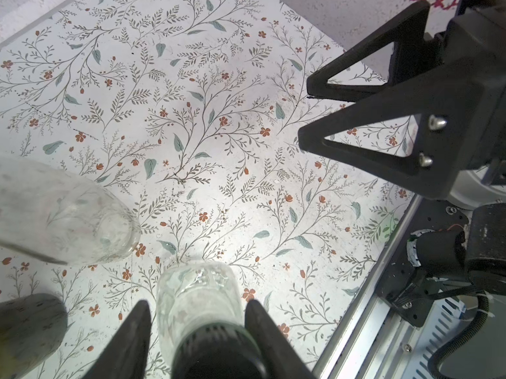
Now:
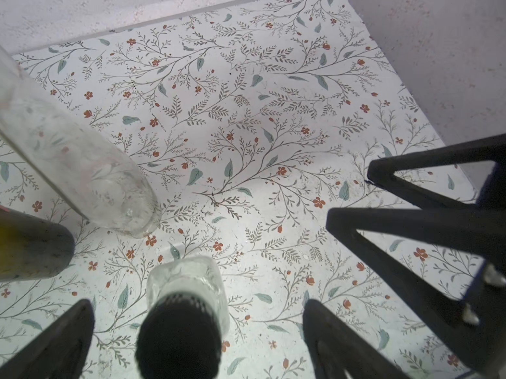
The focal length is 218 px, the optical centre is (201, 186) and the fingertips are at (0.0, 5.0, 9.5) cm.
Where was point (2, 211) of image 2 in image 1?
out of view
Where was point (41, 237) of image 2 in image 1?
[19, 318]
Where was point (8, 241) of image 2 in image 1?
out of view
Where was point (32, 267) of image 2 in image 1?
[27, 356]
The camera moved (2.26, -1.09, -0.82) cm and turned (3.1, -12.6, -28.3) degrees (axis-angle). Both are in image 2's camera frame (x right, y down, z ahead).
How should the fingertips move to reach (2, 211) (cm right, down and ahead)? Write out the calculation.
In image 1: out of view, so can't triangulate
Estimated depth ≈ 22.5 cm
Right of the camera ≈ -20.4 cm
Down from the camera ≈ 2.4 cm
Offset = (right, down, depth) - fingertips = (-20.4, 2.4, 22.5) - (0.0, 5.0, 9.5) = (-20.4, -2.6, 13.0) cm
Between the fingers? no
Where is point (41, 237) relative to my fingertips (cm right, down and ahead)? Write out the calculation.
In image 1: (19, 318)
Lens distortion: small, but non-square pixels can throw off triangulation
Estimated depth ≈ 27.3 cm
Right of the camera ≈ -19.9 cm
Down from the camera ≈ 6.0 cm
Offset = (right, down, depth) - fingertips = (-19.9, 6.0, 27.3) - (0.0, 5.0, 9.5) = (-19.9, 1.0, 17.8) cm
Between the fingers? no
